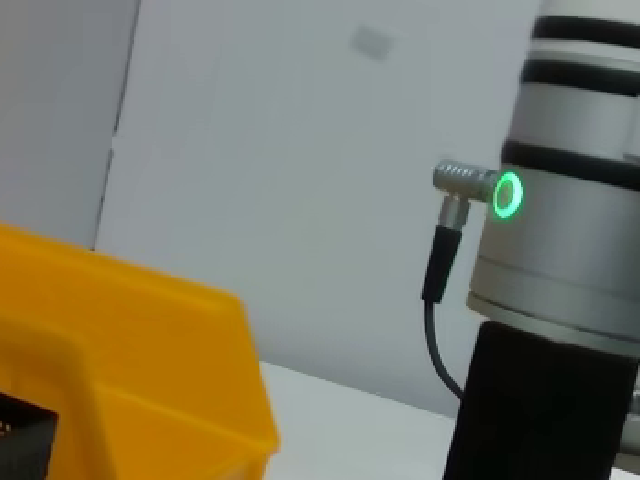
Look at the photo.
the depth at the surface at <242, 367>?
Approximately 51.3 centimetres

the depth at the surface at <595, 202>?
Approximately 29.8 centimetres

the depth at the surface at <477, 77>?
Approximately 87.6 centimetres

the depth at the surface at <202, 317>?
Approximately 51.6 centimetres

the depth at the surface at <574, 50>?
Approximately 29.8 centimetres

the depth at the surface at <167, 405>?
Approximately 52.5 centimetres

